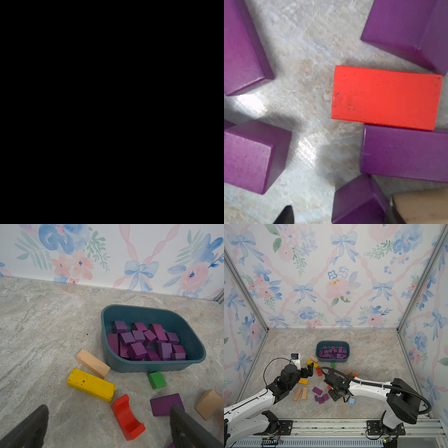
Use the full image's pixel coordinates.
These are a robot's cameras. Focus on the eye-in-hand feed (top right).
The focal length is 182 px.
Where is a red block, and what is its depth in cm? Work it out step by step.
Location: (386, 97)
Opposite edges: (332, 93), (438, 103)
Size in the image = √((438 − 332)² + (103 − 93)²) = 106 px
Actual size ≈ 6.0 cm
Distance from the camera = focal length × actual size / size in the image = 182 × 6.0 / 106 = 10.3 cm
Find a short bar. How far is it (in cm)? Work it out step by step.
Location: (412, 154)
Opposite edges: (409, 179), (415, 130)
Size in the image = √((415 − 409)² + (179 − 130)²) = 49 px
Actual size ≈ 2.8 cm
Distance from the camera = focal length × actual size / size in the image = 182 × 2.8 / 49 = 10.4 cm
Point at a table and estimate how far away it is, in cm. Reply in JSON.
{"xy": [320, 20], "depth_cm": 11.3}
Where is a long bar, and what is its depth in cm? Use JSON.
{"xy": [228, 35], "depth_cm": 10.3}
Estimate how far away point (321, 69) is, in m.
0.117
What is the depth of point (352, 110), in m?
0.106
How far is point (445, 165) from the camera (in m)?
0.106
